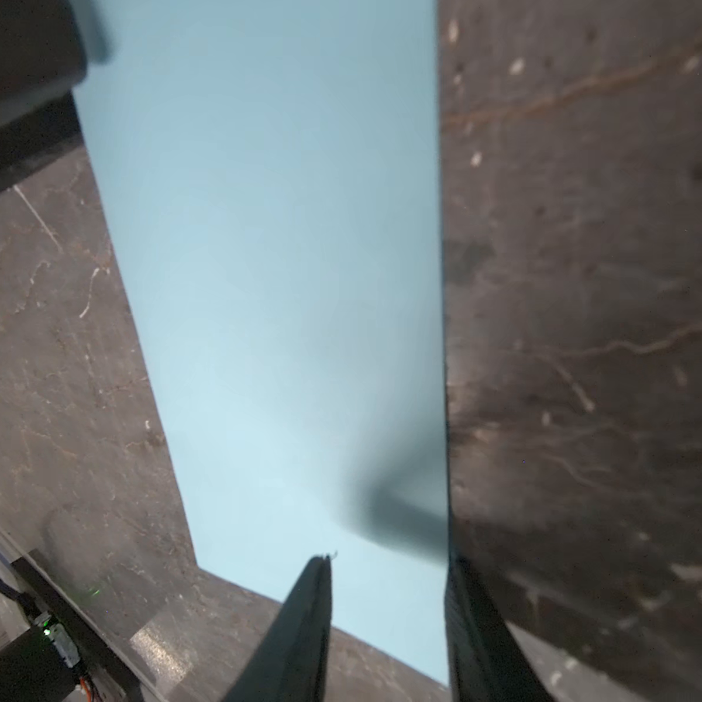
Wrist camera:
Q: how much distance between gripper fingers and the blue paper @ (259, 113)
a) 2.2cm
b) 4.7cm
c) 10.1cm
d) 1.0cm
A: c
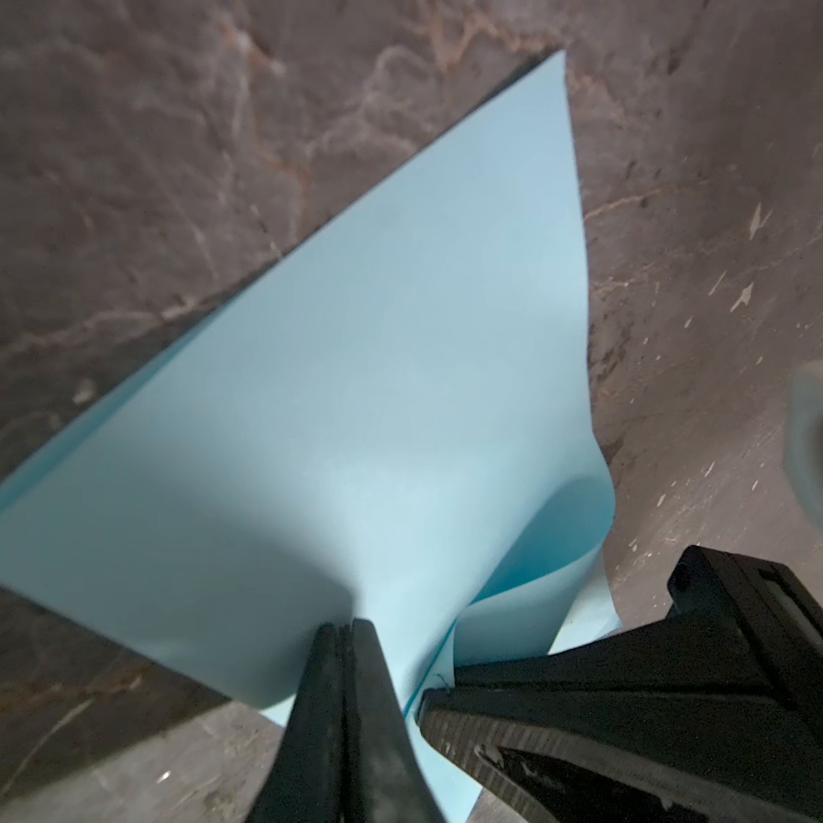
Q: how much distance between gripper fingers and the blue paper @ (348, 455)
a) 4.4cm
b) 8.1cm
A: a
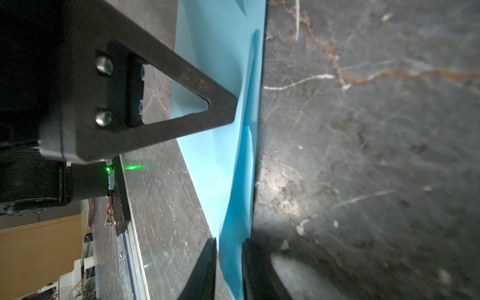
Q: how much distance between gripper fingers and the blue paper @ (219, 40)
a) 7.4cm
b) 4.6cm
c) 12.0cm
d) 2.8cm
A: c
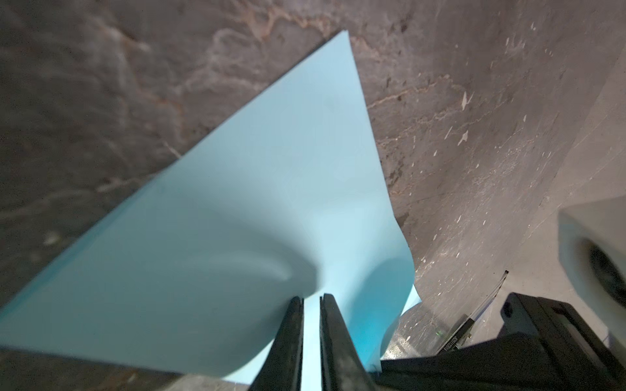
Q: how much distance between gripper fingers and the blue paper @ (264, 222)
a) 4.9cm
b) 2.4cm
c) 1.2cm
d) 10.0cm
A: a
